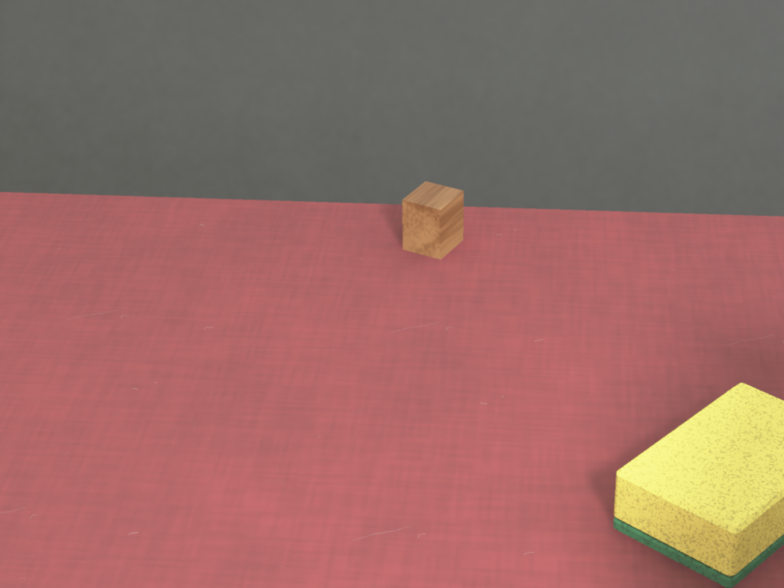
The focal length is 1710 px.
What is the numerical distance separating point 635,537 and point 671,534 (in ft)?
0.077

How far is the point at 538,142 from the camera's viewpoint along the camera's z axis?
1.349 meters

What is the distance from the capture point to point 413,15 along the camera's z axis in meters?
1.306

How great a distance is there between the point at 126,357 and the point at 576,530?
0.931ft

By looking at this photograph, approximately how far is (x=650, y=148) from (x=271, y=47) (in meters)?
0.307

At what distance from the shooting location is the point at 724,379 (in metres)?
0.922

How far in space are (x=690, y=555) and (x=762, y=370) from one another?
0.180 m

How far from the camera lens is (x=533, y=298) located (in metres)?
0.998

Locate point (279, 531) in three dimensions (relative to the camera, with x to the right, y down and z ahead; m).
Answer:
(-0.053, 0.113, 0.814)

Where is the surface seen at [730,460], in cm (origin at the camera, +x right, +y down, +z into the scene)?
(15.9, 7.8, 80.0)

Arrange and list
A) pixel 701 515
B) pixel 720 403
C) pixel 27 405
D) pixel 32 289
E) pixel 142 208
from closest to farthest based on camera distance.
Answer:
pixel 701 515 < pixel 720 403 < pixel 27 405 < pixel 32 289 < pixel 142 208

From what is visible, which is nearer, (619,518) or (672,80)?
(619,518)

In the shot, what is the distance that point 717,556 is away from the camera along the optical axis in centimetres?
76.9

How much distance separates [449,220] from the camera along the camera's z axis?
3.402ft

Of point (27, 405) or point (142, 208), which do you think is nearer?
point (27, 405)

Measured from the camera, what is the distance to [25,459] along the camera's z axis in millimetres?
868

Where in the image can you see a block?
(432,220)

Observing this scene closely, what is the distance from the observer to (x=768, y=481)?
78.6 cm
